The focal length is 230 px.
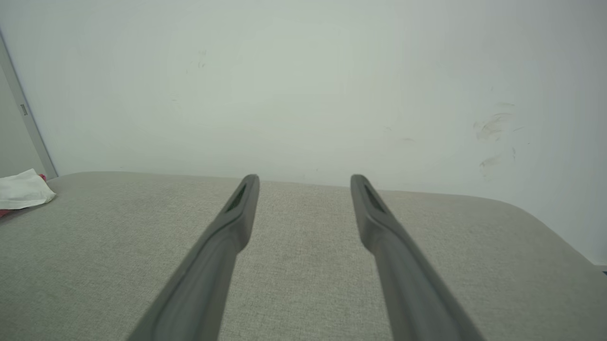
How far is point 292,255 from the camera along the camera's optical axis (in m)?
0.30

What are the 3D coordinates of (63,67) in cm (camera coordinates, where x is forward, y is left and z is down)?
(68.5, 75.2, -32.0)

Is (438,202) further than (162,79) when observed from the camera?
No

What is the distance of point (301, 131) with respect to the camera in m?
0.63

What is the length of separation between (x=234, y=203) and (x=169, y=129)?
72.9 cm

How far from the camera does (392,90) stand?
555 millimetres

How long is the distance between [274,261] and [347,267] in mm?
90

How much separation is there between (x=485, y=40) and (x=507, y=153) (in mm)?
276

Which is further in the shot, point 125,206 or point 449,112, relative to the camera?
point 449,112

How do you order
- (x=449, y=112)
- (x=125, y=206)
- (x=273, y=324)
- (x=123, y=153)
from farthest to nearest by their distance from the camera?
(x=123, y=153), (x=449, y=112), (x=125, y=206), (x=273, y=324)

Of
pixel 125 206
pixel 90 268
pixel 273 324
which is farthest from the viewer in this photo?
pixel 125 206

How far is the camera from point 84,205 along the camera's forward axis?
0.41 m

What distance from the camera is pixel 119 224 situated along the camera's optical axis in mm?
357

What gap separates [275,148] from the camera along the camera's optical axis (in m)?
0.66

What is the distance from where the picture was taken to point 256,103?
62.3 centimetres

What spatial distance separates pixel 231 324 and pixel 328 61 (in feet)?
1.79

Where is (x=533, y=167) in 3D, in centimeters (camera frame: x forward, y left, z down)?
(55.9, -57.8, -0.2)

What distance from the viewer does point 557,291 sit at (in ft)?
0.82

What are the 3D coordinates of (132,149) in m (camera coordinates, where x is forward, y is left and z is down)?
(0.755, 0.566, -0.064)

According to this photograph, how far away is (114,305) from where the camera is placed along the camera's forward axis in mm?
234

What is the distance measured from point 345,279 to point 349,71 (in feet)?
1.53

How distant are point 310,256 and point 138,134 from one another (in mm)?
722
